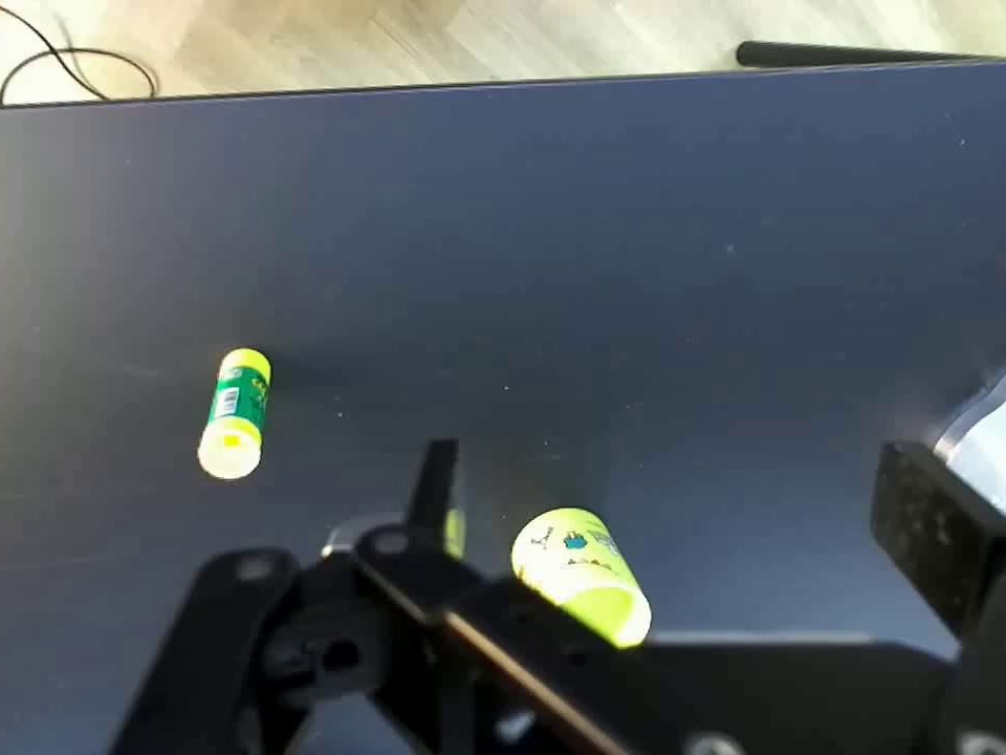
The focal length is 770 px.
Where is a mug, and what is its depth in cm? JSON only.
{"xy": [574, 556], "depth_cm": 57.2}
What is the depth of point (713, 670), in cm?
9.1
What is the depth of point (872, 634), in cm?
79.5
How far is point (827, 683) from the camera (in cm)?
8.9
